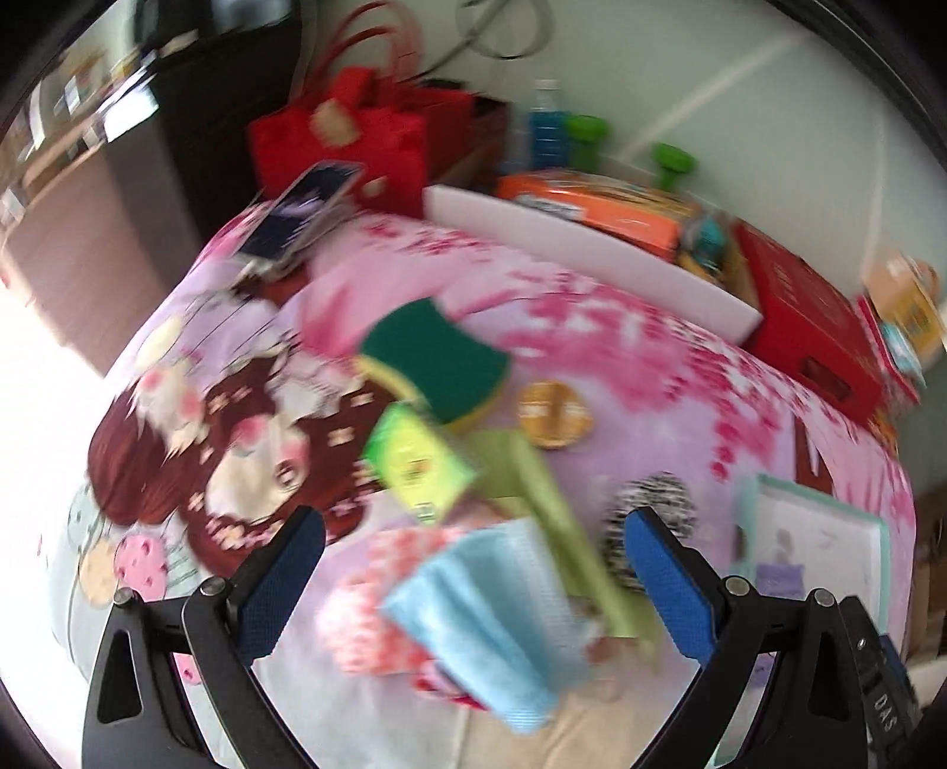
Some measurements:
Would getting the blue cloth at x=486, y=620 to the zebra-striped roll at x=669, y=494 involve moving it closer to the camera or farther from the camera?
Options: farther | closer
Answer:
farther
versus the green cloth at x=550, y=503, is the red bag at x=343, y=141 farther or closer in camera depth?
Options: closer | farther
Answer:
farther
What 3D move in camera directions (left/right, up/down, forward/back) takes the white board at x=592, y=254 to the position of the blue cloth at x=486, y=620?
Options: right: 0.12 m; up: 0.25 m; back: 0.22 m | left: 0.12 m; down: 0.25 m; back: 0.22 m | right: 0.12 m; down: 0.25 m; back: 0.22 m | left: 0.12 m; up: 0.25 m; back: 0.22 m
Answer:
left: 0.12 m; down: 0.25 m; back: 0.22 m
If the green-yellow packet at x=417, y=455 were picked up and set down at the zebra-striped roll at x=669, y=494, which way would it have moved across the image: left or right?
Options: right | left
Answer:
right
